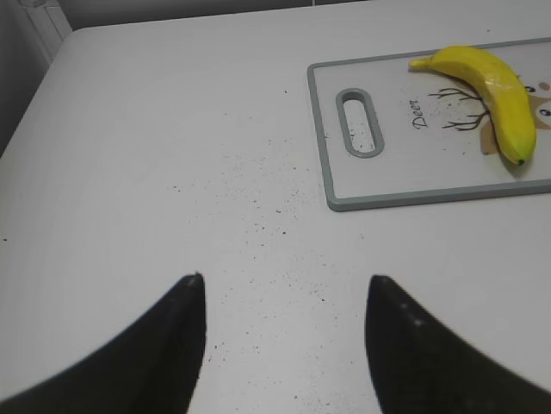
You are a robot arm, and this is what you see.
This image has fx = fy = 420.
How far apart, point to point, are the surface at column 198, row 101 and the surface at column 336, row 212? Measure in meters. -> around 0.233 m
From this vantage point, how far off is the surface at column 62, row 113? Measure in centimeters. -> around 52.7 cm
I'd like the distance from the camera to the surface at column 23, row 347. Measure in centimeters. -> around 34.6 cm
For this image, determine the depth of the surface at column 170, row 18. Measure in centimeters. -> around 67.4 cm
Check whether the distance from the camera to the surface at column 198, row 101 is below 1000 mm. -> yes
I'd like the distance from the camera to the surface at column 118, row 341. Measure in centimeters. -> around 8.2 cm
